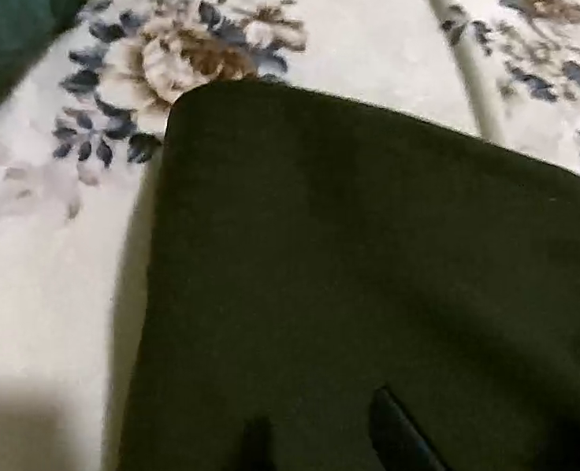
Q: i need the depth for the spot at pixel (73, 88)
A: About 26.5 centimetres from the camera.
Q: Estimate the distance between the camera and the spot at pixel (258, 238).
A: Maybe 20.8 centimetres.
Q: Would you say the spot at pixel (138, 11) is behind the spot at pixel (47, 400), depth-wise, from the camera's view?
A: yes
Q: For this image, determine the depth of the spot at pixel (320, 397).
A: 18.3 centimetres.
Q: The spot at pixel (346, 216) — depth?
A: 22.1 centimetres.
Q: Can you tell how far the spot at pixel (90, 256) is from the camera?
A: Maybe 21.7 centimetres.
